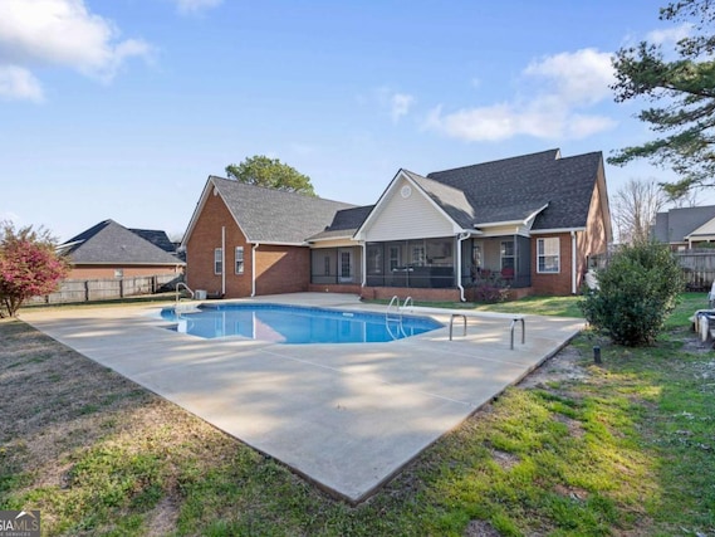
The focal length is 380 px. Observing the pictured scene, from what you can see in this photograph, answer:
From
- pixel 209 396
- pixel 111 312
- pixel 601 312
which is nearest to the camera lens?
pixel 209 396

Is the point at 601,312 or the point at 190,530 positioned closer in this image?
the point at 190,530

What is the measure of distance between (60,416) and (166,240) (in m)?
35.6

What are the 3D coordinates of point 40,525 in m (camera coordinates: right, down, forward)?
(-2.18, 1.76, 2.65)

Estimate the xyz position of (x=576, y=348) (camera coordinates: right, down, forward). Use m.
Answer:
(4.60, 1.69, 7.94)

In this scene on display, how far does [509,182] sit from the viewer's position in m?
22.3

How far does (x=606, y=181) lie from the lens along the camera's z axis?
21.8 meters

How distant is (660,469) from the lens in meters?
3.33

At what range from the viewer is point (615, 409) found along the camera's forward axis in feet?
15.4

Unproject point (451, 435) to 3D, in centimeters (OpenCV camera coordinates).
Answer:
(95, 169, 384)

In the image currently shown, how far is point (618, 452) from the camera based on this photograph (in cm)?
365

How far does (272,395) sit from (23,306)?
2059 centimetres

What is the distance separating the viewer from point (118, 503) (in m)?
2.86

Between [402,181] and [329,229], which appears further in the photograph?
[329,229]

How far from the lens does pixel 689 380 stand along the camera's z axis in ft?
18.7

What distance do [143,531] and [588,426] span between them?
14.0 feet

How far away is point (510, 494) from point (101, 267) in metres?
32.0

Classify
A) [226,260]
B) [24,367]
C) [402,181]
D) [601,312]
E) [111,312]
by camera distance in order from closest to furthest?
[24,367] → [601,312] → [111,312] → [402,181] → [226,260]

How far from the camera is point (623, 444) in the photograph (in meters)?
3.80

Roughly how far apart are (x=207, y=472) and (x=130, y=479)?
23.5 inches

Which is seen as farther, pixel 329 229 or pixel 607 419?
pixel 329 229

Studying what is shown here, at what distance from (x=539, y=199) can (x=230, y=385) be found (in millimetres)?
19536

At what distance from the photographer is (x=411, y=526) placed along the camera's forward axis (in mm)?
2553
